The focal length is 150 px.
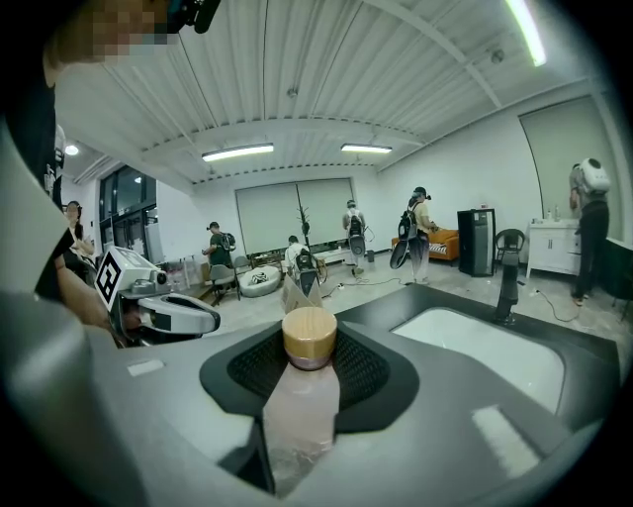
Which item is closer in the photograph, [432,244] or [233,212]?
[432,244]

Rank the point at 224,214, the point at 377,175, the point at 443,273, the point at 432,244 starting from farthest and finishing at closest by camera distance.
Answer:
the point at 377,175
the point at 224,214
the point at 432,244
the point at 443,273

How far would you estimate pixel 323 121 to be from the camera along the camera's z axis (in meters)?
1.99

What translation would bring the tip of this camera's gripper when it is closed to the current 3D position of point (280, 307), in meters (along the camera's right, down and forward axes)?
(-0.540, 0.813, 2.089)

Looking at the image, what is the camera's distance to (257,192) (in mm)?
3798

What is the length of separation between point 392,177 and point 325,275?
3.53 meters

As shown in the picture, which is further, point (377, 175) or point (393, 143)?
point (377, 175)

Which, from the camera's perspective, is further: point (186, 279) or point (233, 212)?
point (233, 212)

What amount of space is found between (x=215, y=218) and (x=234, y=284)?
1845mm

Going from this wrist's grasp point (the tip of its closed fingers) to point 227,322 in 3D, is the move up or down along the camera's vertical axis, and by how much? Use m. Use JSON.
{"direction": "down", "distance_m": 0.988}

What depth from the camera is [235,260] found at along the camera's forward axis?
3.50m

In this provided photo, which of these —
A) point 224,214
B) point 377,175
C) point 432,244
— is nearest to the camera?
point 432,244

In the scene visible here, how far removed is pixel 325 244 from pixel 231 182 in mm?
3137

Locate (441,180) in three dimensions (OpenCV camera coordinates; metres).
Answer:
(2.815, -1.581, 2.592)

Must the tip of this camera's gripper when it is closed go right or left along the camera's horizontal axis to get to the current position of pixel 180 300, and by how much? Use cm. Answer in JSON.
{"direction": "left", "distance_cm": 20.3}

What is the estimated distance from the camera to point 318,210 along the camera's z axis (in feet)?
13.92

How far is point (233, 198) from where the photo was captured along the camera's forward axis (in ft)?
11.76

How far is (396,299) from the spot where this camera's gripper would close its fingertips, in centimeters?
54.0

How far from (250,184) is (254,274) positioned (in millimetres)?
2403

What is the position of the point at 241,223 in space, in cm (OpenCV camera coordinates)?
(-200.8, -75.8, 378.7)

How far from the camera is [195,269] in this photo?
3134 millimetres

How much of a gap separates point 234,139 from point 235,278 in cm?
251.6

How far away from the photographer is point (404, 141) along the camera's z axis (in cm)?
246.3

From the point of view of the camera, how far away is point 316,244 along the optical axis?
14.169 feet

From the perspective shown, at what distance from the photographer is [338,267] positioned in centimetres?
375.3

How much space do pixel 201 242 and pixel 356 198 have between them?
15.079 feet

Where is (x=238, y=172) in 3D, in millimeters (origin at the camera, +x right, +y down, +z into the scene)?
(-1972, -2009, 3338)
